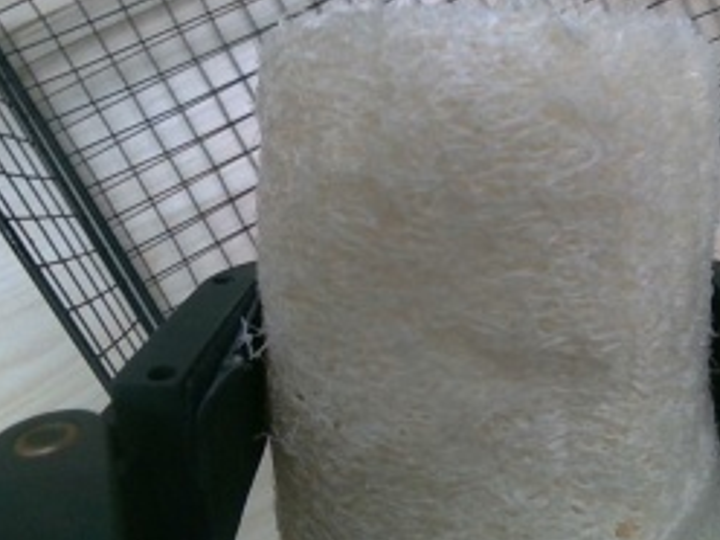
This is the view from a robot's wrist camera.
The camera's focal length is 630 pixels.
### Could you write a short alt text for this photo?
A pale, fibrous loofah-like block fills the view between black gripper fingers, with a dark wire basket behind it.

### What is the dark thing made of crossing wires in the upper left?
A wire mesh basket

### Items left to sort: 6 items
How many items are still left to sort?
There are 6 items left to sort.

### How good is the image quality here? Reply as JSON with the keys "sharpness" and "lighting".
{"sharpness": "soft, slightly blurry", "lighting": "dull and muted"}

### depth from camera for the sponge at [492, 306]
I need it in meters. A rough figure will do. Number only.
0.07

